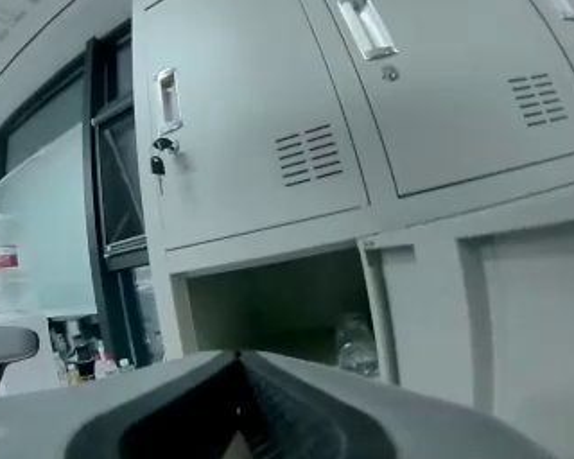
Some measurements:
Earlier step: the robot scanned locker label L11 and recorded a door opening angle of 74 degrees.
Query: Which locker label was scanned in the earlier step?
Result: The locker label scanned in the earlier step was L11.
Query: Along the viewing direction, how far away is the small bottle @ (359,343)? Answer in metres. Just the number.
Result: 0.407
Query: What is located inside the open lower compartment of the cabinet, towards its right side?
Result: A clear, transparent object
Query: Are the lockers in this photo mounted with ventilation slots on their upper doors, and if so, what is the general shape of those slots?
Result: Yes, short horizontal slits
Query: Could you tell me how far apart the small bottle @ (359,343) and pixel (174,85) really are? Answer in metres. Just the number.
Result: 0.483
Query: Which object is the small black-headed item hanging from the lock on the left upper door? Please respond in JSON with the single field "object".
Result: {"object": "key"}
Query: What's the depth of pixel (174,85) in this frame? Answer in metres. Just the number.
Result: 0.349
